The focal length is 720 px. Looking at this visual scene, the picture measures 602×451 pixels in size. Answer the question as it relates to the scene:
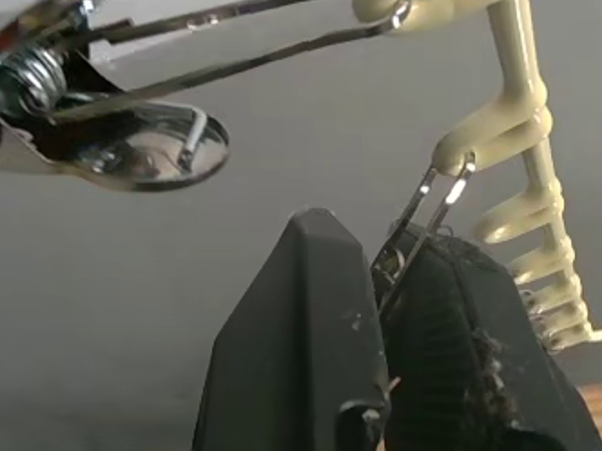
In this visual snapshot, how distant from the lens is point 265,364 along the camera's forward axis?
0.232 ft

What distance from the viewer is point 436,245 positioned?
0.289 ft

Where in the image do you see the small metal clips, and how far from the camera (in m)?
[392,249], 0.099 m

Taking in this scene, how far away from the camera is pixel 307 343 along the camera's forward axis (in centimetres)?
6.7

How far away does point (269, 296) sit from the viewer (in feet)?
0.257

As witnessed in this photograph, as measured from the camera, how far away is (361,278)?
0.251 ft
